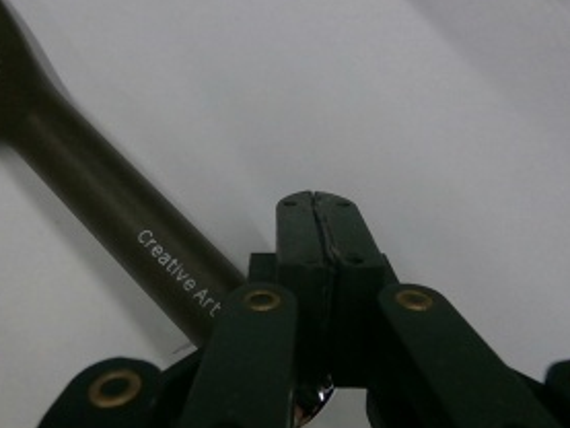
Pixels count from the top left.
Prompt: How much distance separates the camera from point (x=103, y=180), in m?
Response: Point (x=103, y=180) sits about 0.109 meters away.

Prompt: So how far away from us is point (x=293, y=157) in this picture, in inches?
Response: Its depth is about 5.3 inches.

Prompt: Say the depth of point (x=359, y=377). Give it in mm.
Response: Close to 79 millimeters.

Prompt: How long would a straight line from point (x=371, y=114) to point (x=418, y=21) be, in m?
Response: I get 0.048 meters.

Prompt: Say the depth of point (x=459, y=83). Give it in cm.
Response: Roughly 15.5 centimeters from the viewpoint.

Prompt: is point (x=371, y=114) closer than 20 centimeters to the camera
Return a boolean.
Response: true

